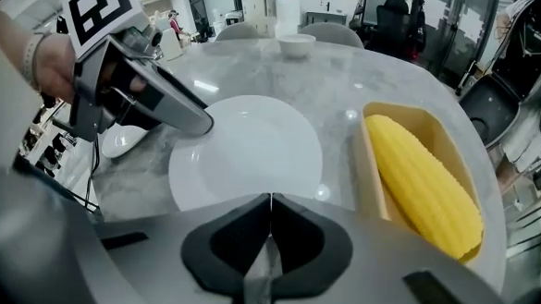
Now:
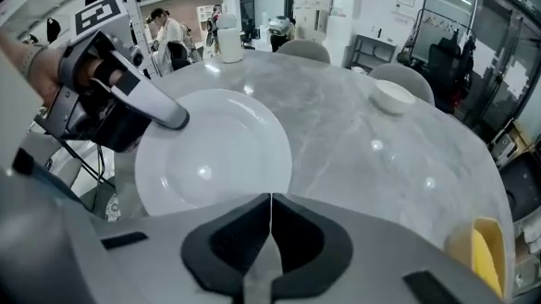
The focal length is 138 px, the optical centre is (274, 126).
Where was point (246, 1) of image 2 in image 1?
[196, 1]
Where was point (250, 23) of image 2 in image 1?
[203, 22]
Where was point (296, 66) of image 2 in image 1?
[225, 47]
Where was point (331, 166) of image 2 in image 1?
[223, 99]
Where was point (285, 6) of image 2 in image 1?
out of view
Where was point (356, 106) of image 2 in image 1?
[264, 60]
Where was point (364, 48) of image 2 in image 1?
[316, 23]
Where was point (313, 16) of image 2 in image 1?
[262, 2]
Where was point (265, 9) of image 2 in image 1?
[216, 5]
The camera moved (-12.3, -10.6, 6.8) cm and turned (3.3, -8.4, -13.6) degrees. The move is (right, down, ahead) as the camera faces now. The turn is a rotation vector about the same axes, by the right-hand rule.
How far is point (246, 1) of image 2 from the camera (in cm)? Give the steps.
Match in image 1: (196, 1)
Lens distortion: too large to triangulate
Depth ≈ 397.6 cm
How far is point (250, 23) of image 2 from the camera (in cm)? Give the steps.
Match in image 1: (203, 22)
Lens distortion: too large to triangulate
Depth ≈ 433.9 cm
